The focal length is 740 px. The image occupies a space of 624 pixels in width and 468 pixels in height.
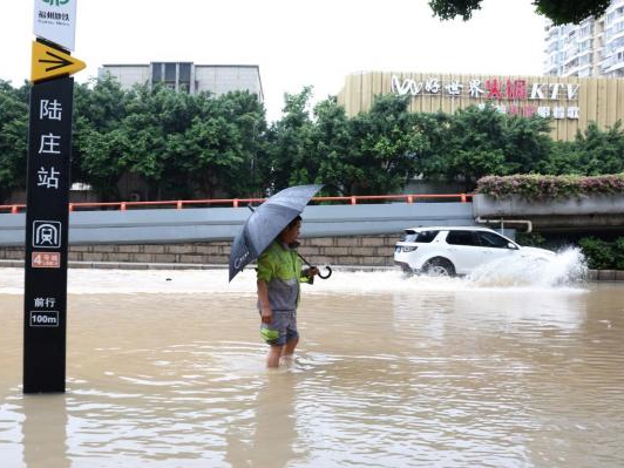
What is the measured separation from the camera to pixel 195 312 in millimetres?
11117

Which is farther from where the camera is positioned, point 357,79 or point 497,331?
point 357,79

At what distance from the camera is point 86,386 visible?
223 inches

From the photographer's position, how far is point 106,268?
22910 mm

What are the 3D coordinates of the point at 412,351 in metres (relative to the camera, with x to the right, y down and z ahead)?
(1.04, 1.21, 7.65)

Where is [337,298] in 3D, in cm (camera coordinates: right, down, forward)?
(47, 120, 1373)

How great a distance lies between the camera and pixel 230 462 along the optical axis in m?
3.87

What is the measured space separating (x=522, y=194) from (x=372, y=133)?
7758mm

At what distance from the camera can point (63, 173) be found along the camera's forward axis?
5.02m

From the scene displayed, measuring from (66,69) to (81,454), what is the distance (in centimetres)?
258

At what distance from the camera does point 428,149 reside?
28552 mm

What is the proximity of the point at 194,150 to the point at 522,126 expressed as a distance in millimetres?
12984

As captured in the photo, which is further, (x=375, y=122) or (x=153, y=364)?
(x=375, y=122)

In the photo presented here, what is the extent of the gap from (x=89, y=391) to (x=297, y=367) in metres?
1.90

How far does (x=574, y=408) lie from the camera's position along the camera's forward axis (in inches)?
201

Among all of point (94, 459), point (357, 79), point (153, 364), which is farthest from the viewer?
point (357, 79)

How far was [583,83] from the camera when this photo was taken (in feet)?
123

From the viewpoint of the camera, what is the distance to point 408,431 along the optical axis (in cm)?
451

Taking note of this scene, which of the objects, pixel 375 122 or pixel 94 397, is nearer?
pixel 94 397

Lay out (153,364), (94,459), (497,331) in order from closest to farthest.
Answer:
(94,459) < (153,364) < (497,331)

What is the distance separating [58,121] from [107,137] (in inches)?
946

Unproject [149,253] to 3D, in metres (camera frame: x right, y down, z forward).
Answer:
(-5.39, 0.66, 24.41)

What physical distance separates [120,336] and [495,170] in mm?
22409
